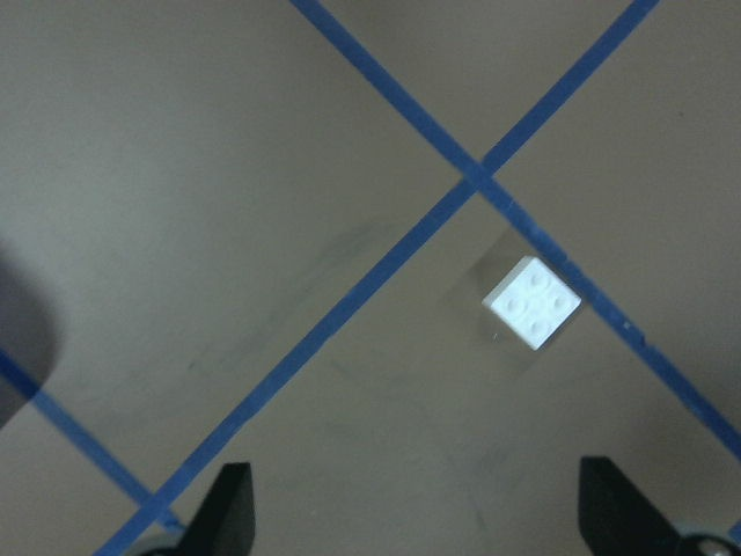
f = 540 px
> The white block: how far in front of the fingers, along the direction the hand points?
106 millimetres
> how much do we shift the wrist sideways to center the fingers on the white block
Right 64 millimetres
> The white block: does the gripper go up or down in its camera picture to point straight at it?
Up
